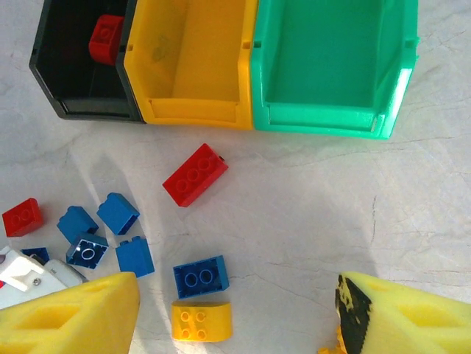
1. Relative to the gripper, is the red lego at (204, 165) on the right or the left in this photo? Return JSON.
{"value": "left"}
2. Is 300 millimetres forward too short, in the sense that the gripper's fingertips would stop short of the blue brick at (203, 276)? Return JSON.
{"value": false}
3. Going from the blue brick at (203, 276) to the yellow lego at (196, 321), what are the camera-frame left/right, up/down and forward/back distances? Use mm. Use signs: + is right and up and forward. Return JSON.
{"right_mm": -6, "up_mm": -41, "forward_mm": -6}
